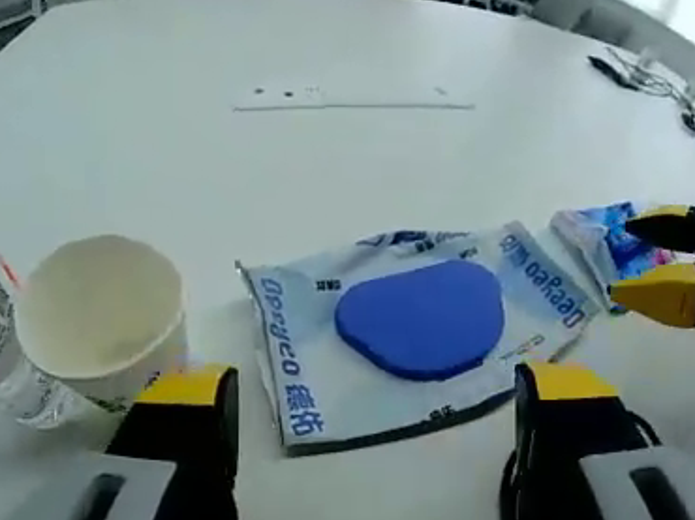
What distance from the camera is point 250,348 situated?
0.218m

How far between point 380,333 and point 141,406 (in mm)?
156

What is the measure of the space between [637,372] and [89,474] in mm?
318

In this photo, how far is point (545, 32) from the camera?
910 mm

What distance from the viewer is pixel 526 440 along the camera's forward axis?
0.088 meters

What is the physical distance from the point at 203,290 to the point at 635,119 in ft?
2.549

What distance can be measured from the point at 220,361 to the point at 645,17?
2717mm

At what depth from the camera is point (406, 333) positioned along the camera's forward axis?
22.4 cm

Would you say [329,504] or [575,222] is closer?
[329,504]

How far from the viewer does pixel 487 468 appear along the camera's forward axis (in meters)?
0.186

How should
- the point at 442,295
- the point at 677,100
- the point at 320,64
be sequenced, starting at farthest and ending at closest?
the point at 677,100 → the point at 320,64 → the point at 442,295

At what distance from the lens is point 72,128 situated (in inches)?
12.59

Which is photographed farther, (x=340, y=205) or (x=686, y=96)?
(x=686, y=96)

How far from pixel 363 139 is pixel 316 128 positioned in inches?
1.87

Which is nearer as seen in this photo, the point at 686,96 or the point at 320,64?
the point at 320,64

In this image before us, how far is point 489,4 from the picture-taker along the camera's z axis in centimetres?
183.0

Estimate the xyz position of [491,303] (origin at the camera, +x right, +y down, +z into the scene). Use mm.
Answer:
(92, 30, 245)

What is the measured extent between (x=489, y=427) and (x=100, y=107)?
17.98 inches

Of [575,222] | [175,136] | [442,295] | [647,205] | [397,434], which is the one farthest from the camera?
[647,205]

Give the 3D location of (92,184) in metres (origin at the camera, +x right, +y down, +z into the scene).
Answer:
(-0.212, -0.054, 0.276)

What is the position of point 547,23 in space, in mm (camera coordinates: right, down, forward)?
(1039, -1189, 1592)

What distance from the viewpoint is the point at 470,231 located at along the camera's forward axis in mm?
305

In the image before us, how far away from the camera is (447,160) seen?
1.205ft
